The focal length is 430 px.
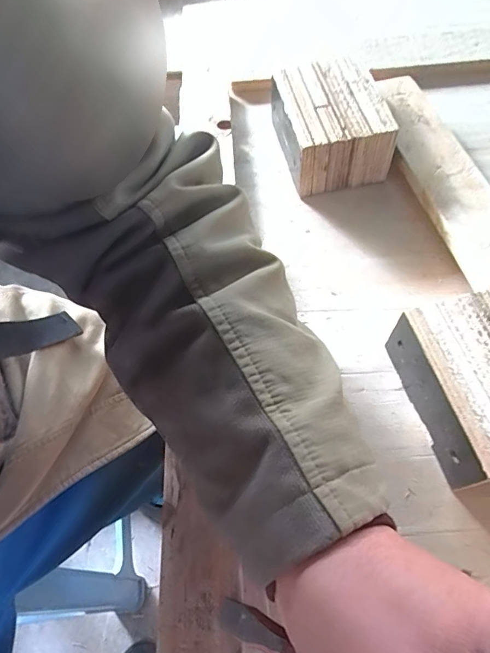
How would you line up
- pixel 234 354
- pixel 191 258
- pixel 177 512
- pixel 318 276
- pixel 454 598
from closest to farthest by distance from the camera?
pixel 454 598 → pixel 234 354 → pixel 191 258 → pixel 177 512 → pixel 318 276

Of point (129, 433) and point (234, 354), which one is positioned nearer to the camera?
point (234, 354)

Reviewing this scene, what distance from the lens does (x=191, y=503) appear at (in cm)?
27.6

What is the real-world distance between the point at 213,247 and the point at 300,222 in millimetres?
209

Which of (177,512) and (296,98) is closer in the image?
(177,512)

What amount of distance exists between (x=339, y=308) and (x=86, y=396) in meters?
0.243

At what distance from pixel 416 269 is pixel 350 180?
0.364ft

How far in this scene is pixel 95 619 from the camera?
31.24 inches

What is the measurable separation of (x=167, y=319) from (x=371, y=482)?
0.126m

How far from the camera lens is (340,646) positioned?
0.469ft

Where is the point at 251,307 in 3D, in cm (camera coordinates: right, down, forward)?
(0.3, -1.0, 22.2)

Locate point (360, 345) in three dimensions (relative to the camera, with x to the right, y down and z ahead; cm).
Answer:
(9.5, 1.6, 36.1)

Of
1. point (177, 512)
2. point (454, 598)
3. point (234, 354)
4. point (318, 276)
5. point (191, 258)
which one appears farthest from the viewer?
point (318, 276)

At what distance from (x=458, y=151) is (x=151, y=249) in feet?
1.109

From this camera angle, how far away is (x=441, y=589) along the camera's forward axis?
14.7 cm

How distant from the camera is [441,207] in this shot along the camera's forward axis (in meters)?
0.397

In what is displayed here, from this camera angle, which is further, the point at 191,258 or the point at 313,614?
the point at 191,258

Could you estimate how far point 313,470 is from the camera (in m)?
0.175

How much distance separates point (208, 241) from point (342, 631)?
0.179m

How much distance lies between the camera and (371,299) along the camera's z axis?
383 mm

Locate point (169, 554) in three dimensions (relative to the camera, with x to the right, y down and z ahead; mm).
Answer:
(-46, 138, 261)

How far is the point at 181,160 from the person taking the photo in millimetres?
257

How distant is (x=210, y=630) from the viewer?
0.801 ft
